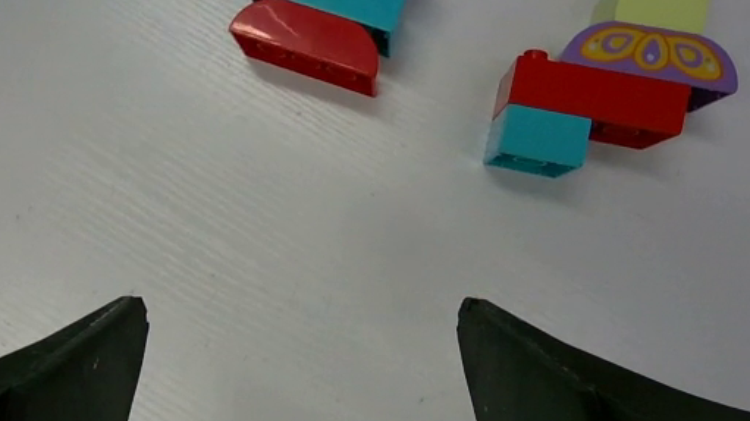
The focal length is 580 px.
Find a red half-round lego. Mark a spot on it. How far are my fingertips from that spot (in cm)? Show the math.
Where the fingertips would meet: pixel (299, 310), depth ≈ 14.9 cm
Red half-round lego: pixel (295, 37), depth ≈ 22.9 cm
Ahead = object depth - fingertip depth = 22.9 - 14.9 = 8.0 cm
Right of the fingertips ≈ -0.1 cm
Down from the fingertips ≈ -9.7 cm
Straight-line distance = √(ahead² + right² + down²) = √(8.0² + (-0.1)² + (-9.7)²) = 12.6 cm
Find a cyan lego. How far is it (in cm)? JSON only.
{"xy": [367, 0], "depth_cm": 22.6}
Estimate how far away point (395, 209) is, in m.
0.252
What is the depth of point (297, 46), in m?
0.229
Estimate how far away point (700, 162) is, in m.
0.237
